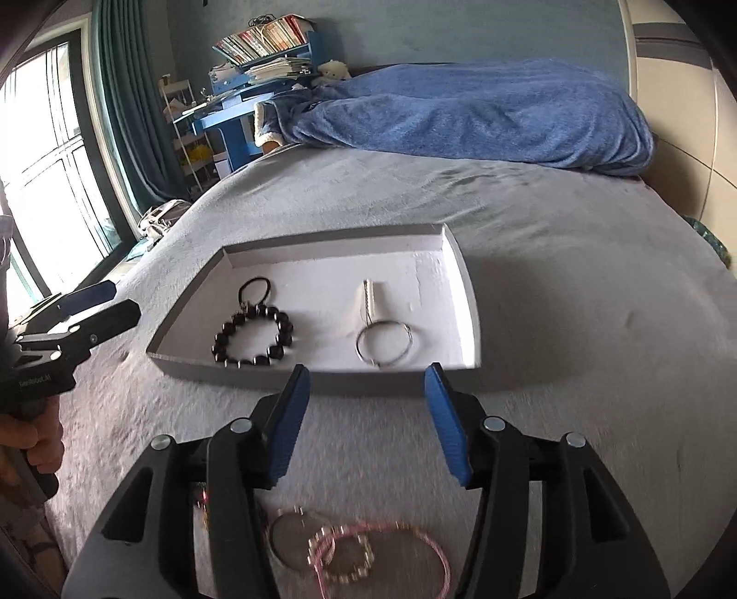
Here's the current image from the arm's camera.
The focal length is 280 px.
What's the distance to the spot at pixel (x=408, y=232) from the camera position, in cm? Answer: 31 cm.
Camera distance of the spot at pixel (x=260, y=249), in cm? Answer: 34 cm or so.
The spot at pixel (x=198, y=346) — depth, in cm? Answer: The depth is 26 cm.
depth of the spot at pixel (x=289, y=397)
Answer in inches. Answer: It's 4 in away.
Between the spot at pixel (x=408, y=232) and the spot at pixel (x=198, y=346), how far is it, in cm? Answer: The distance is about 26 cm.
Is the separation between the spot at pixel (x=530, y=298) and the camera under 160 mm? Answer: No
